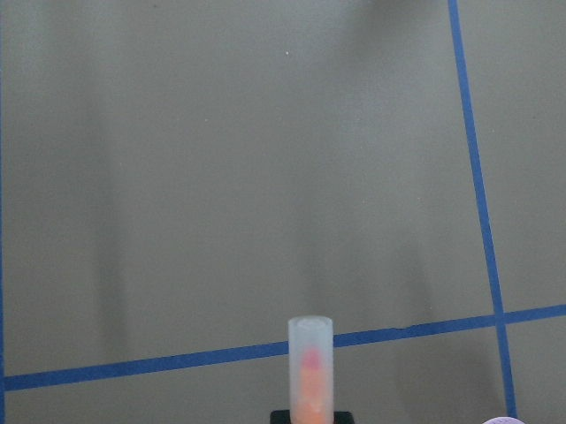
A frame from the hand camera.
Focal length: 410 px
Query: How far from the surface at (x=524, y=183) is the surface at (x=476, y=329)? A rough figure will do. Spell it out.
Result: Fifteen centimetres
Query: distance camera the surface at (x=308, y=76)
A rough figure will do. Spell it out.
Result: Thirty-six centimetres
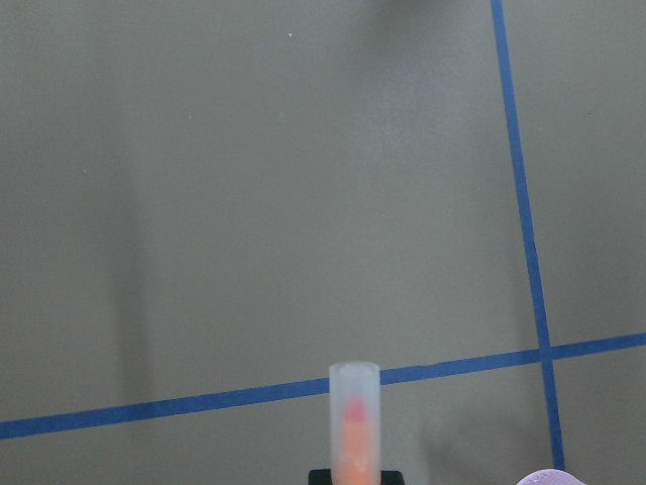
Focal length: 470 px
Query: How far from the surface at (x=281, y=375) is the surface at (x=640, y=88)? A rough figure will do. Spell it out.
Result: Thirty-eight centimetres
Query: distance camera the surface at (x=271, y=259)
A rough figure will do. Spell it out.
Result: Thirty-two centimetres
